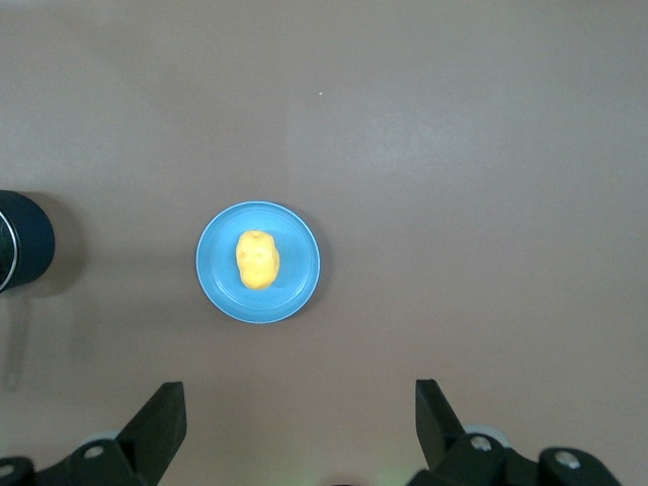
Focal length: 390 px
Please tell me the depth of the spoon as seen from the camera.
not found

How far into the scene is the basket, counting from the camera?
not visible

